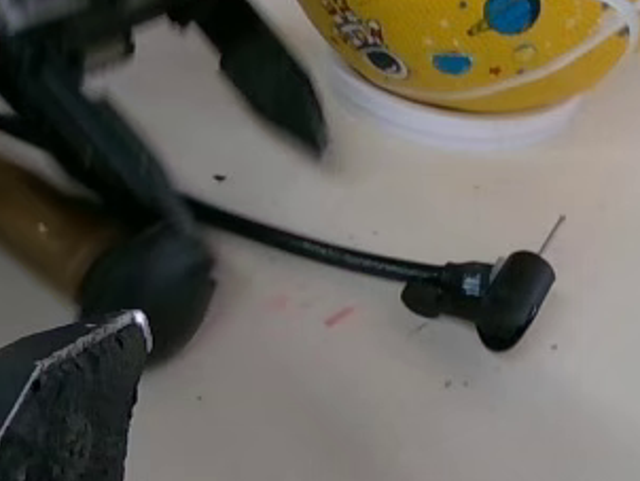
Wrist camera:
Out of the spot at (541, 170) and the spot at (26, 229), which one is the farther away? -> spot at (541, 170)
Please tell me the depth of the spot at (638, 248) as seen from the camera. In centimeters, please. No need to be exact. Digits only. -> 29
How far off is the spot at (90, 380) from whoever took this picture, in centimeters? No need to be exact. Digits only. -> 8
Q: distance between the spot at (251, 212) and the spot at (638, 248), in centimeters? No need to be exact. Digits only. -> 14
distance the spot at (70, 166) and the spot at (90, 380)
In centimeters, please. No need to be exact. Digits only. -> 20
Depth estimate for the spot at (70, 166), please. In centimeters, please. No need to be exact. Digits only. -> 27
